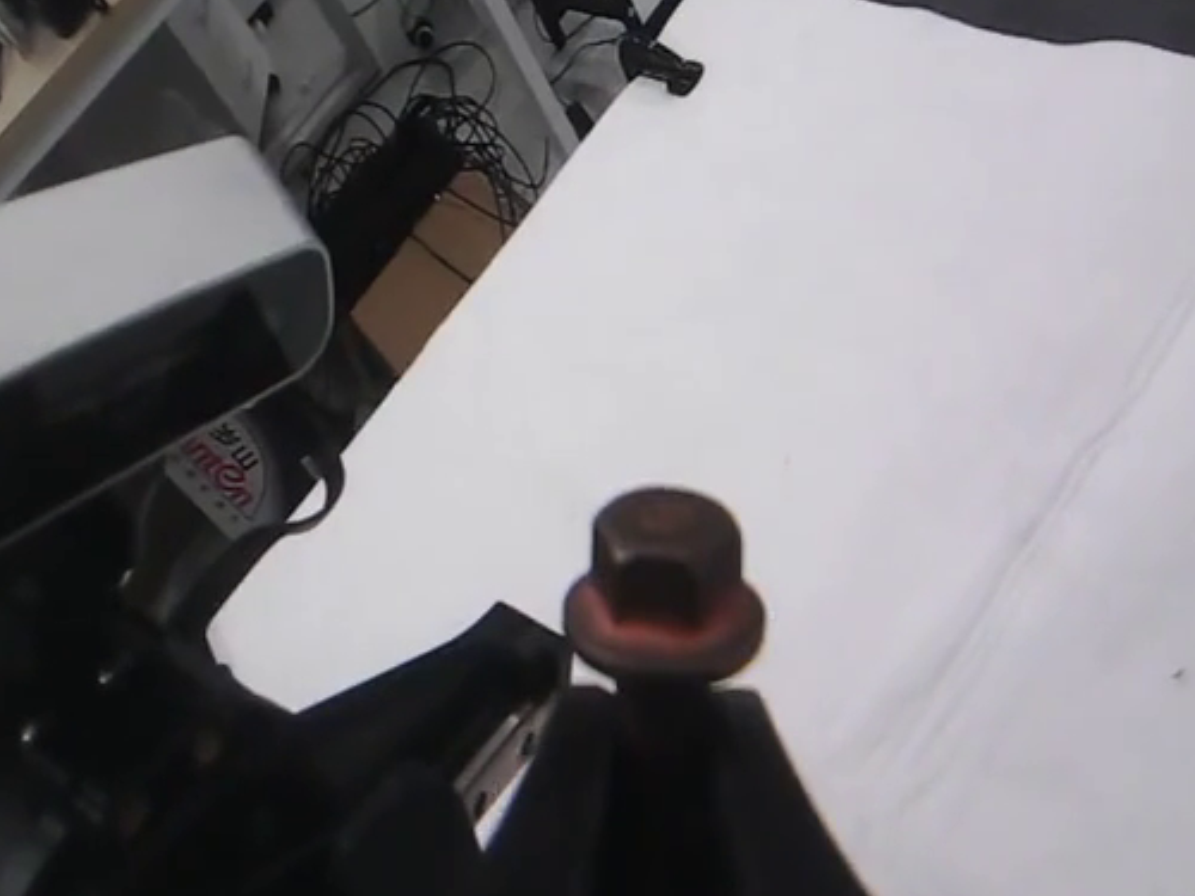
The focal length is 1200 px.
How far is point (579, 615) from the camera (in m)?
0.097
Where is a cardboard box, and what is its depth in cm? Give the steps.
Pixel: (417, 290)
Opposite edges: (374, 345), (492, 194)
Size in the image = √((492 - 374)² + (345 - 194)²) = 192 px
Physical size ≈ 27.6 cm
Depth = focal length · physical size / size in the image = 1200 · 27.6 / 192 = 172.5 cm
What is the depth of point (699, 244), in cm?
60.1
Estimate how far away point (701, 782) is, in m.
0.103
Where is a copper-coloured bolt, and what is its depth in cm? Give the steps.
Pixel: (668, 605)
Opposite edges: (661, 674), (670, 491)
Size in the image = √((670 - 661)² + (674 - 491)²) = 183 px
Physical size ≈ 1.5 cm
Depth = focal length · physical size / size in the image = 1200 · 1.5 / 183 = 9.8 cm
